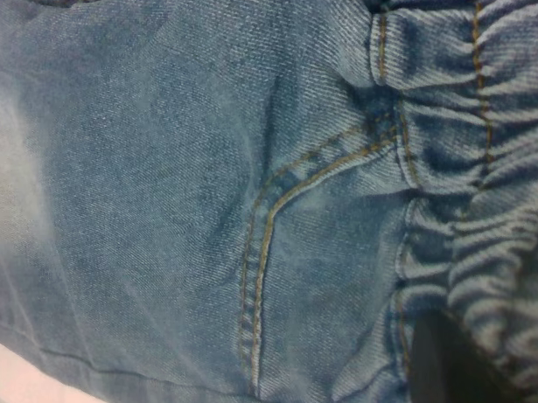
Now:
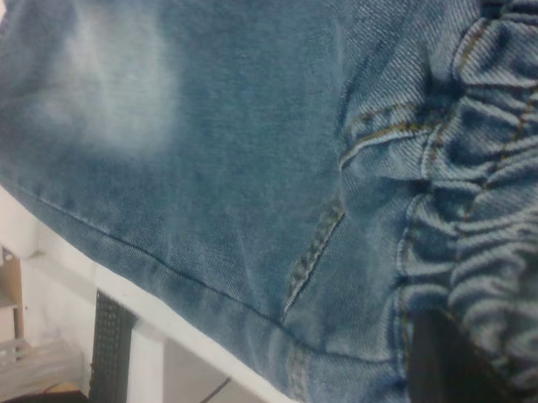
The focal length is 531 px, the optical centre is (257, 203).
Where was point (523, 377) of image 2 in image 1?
on the gripper
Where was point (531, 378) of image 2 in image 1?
on the gripper
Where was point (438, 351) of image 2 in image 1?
on the gripper
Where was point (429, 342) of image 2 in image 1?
on the gripper
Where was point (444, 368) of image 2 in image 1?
on the gripper
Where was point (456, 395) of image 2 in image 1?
on the gripper
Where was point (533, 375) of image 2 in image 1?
on the gripper
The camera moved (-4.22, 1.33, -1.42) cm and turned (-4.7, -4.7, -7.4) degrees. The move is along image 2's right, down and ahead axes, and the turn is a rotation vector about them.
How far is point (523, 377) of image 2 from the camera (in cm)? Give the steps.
In image 1: it moves with the camera, so can't triangulate
Estimated depth ≈ 10.5 cm
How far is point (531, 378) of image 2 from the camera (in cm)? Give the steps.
In image 1: it moves with the camera, so can't triangulate
Estimated depth ≈ 10.2 cm
